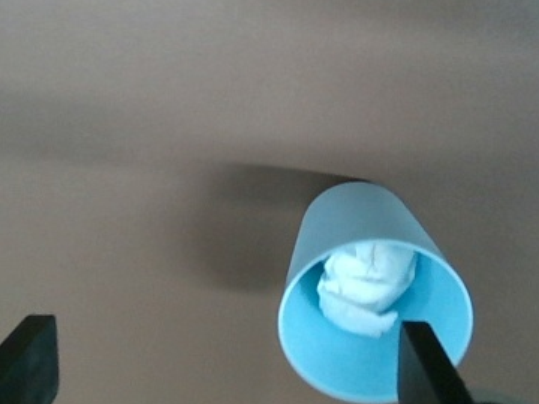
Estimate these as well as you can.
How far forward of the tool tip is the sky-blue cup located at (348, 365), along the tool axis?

Approximately 9.3 cm.

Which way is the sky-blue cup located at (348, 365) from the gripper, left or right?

Right, no doubt.

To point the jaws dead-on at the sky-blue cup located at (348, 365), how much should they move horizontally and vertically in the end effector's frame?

Go 4.8 cm to the right and 5.2 cm down.

